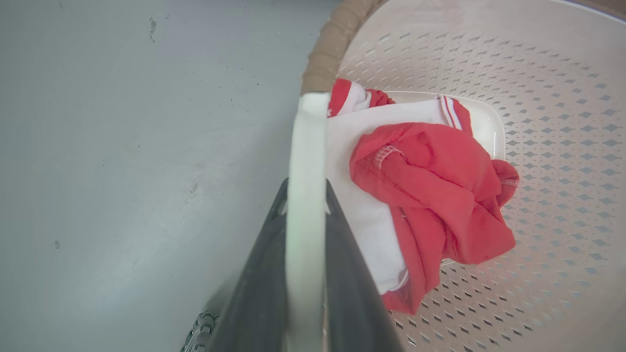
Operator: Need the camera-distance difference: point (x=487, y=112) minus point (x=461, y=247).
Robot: Looks like 0.079 metres.
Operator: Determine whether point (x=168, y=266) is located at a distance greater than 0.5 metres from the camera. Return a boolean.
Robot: false
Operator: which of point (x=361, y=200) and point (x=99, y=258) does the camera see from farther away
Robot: Point (x=99, y=258), I'd say.
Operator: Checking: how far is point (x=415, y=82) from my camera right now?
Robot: 0.226 metres, roughly.
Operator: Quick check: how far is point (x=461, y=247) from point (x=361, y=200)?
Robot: Around 0.081 metres.
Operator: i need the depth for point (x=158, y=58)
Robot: It's about 0.275 metres away.
